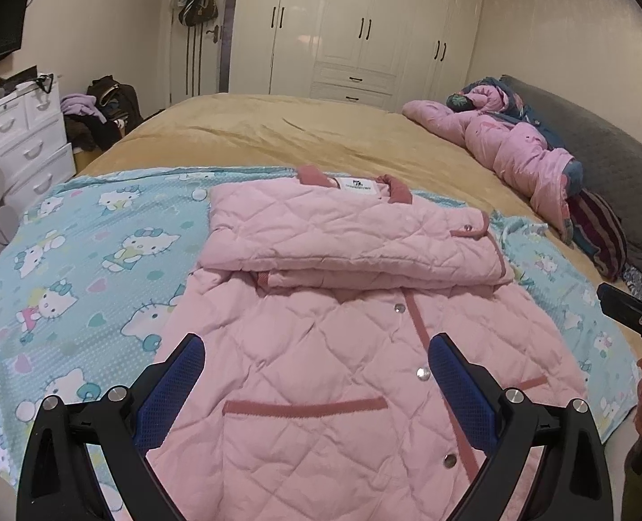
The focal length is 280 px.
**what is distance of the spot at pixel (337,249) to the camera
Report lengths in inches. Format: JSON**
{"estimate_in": 12.4}

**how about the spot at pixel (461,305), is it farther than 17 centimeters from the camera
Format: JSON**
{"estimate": true}

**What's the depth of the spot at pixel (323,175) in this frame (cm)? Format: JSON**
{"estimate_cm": 51.3}

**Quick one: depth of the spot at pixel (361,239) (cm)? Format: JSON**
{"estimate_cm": 33.8}

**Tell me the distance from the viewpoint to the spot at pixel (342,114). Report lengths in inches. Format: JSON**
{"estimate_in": 49.6}

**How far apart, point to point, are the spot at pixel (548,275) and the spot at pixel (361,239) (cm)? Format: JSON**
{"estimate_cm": 51.8}

